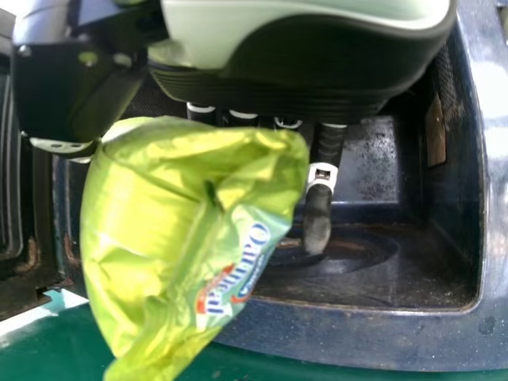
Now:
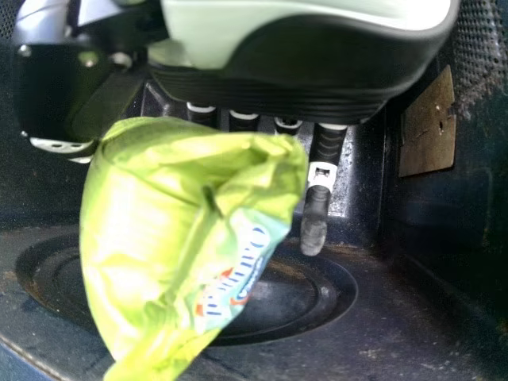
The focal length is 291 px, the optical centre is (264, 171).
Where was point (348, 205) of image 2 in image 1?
[397, 192]
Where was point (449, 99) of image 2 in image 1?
[440, 115]
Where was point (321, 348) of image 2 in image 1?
[369, 277]
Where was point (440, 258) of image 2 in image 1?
[447, 222]
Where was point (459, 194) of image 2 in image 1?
[450, 179]
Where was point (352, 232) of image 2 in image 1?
[403, 213]
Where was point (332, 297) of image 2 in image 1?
[382, 257]
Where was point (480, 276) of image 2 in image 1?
[460, 229]
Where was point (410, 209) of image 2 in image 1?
[435, 191]
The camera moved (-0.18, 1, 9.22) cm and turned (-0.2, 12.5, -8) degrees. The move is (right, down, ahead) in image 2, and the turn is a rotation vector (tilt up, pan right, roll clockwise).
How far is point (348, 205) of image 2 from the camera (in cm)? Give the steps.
Same point in image 1: (397, 192)
Lens distortion: too large to triangulate
Estimated depth ~ 33.8 cm
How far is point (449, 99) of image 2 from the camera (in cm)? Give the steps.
Same point in image 1: (440, 115)
Lens distortion: too large to triangulate
Estimated depth ~ 13.2 cm
